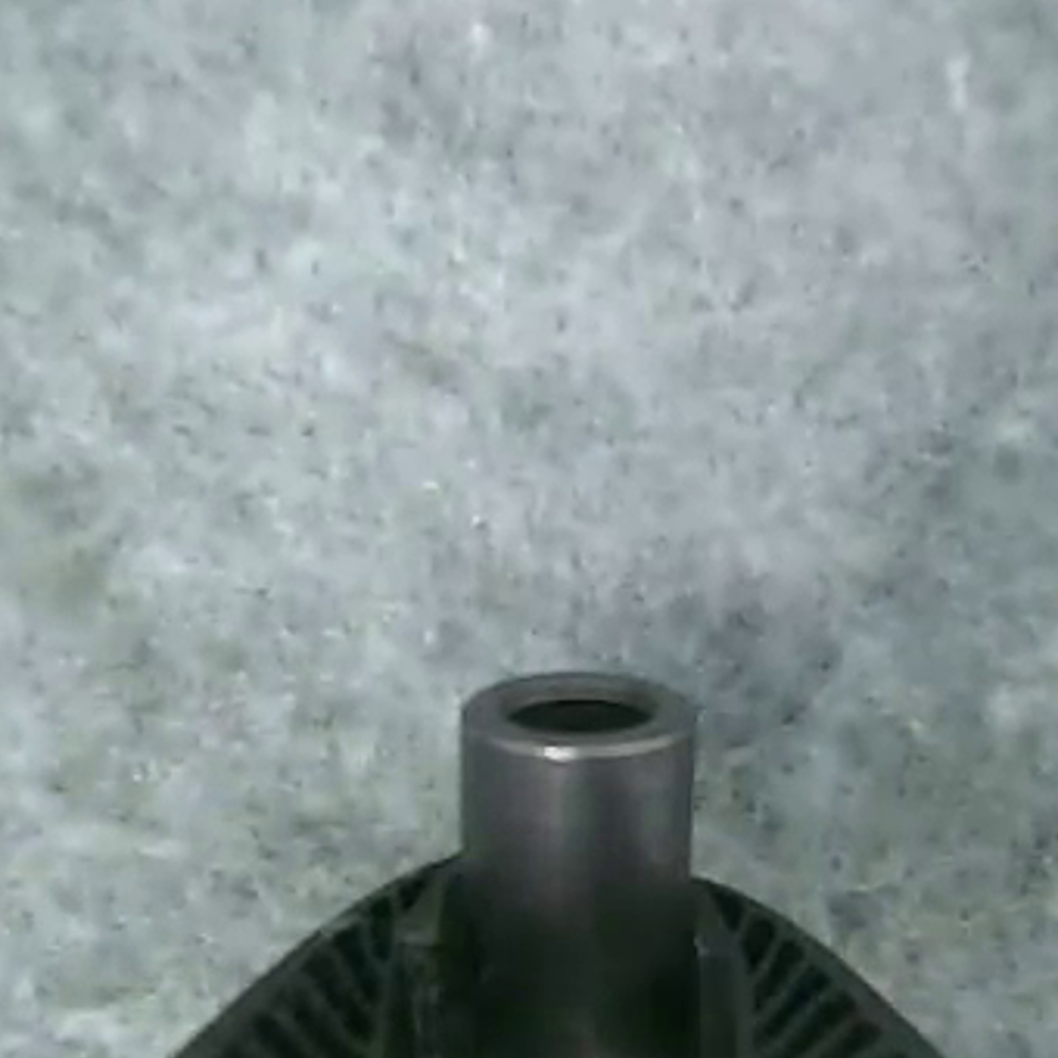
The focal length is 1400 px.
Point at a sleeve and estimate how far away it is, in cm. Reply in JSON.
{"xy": [574, 857], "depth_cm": 11.0}
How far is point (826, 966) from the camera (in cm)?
11.1
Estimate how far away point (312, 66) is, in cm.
13.6
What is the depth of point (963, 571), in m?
0.144
